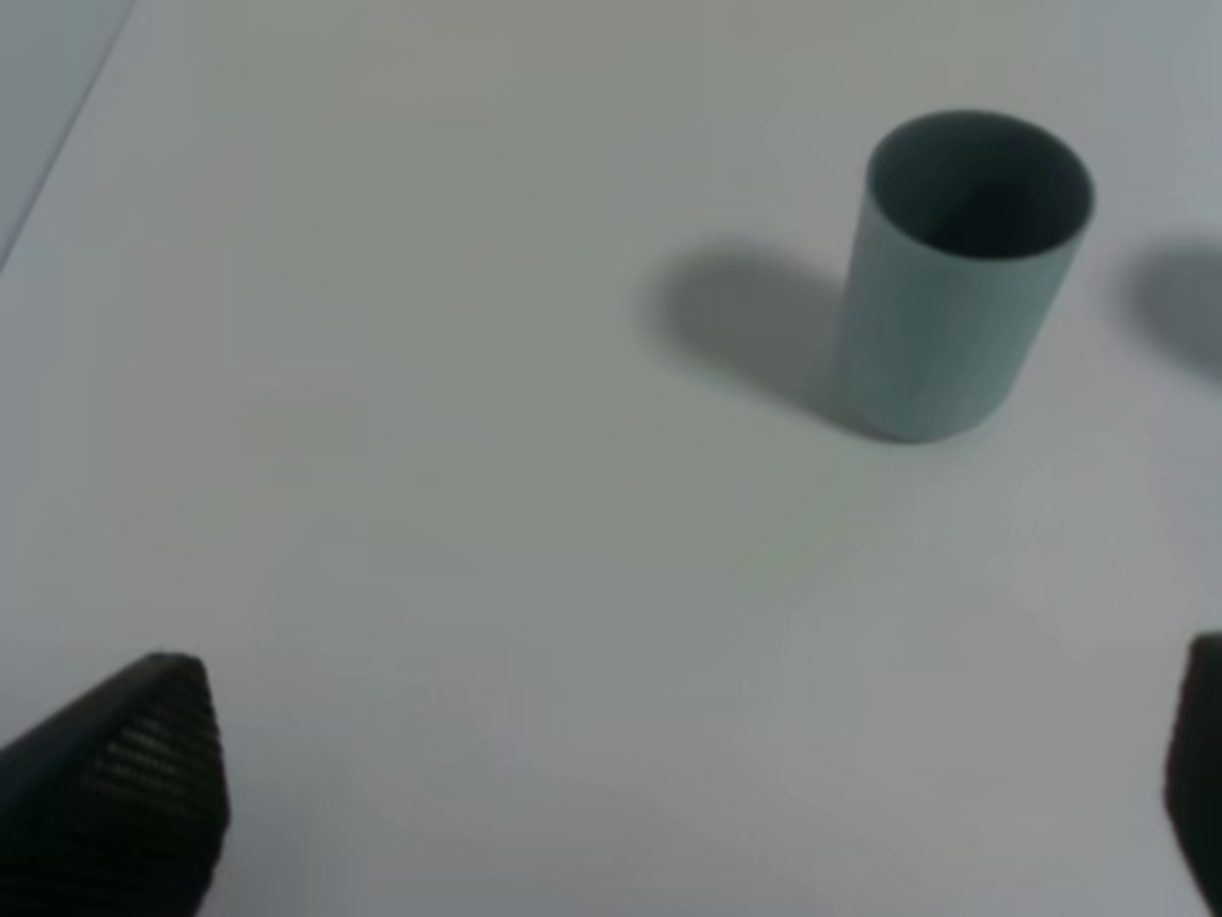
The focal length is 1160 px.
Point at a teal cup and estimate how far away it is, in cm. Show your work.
Position in the image: (978, 205)
Endpoints: (934, 437), (994, 114)
Size in the image = √((994 − 934)² + (437 − 114)²) = 329 px
Actual size ≈ 11.1 cm
Distance = focal length × actual size / size in the image = 1160 × 11.1 / 329 = 39.1 cm
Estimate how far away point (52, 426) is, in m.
0.431
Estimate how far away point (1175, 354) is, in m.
0.445
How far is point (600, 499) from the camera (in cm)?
40.7
